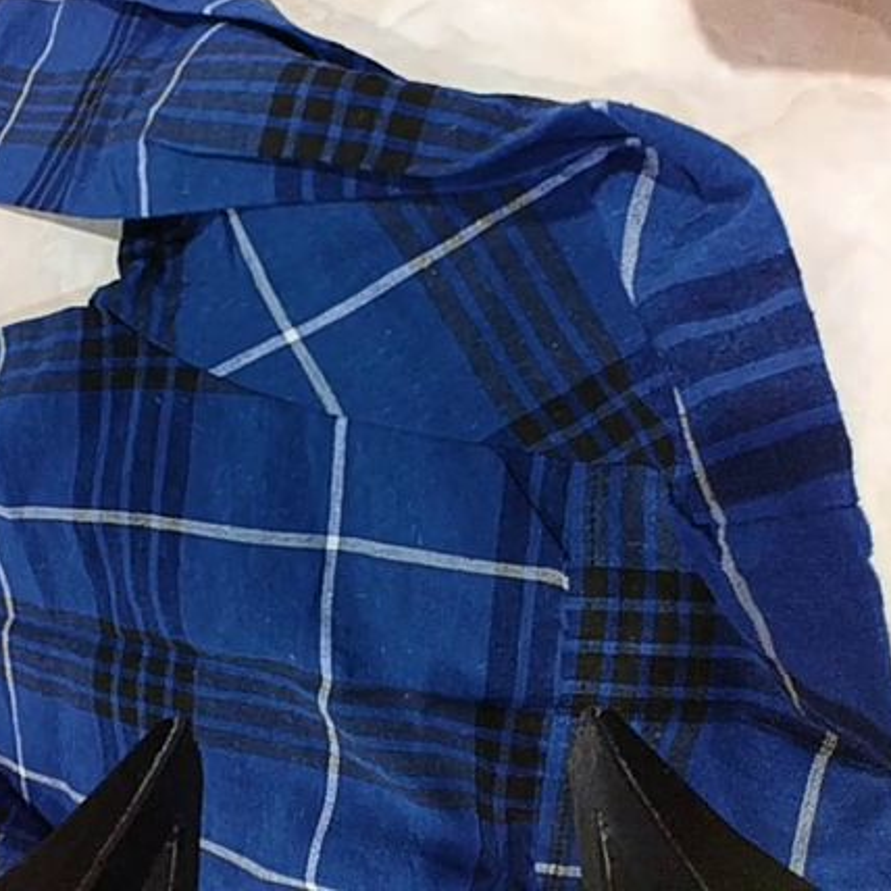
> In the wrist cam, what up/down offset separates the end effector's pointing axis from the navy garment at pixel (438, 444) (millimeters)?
Estimate: 3 mm up.
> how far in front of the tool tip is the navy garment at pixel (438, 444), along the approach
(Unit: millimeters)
I'd say 88 mm.
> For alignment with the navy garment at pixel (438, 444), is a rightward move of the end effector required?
yes
